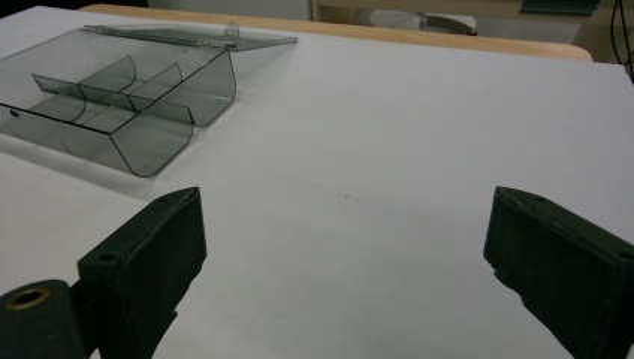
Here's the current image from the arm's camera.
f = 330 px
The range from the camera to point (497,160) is 21.6 cm.
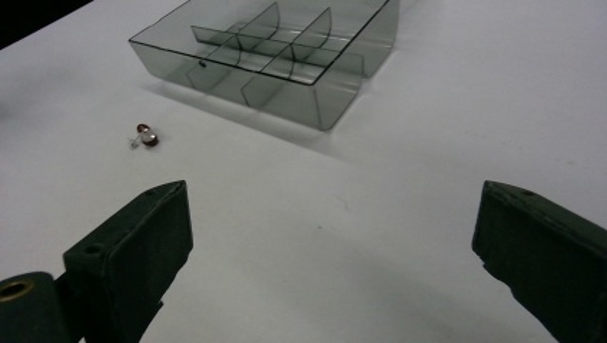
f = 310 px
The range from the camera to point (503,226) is 7.9 cm.
